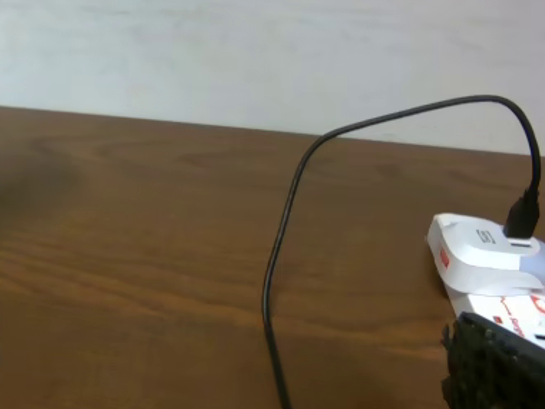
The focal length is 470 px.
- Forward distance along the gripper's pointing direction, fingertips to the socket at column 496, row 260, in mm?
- Still 192 mm.
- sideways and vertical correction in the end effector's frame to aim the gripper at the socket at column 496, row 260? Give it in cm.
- The gripper should go 19.4 cm to the right and 9.8 cm down.
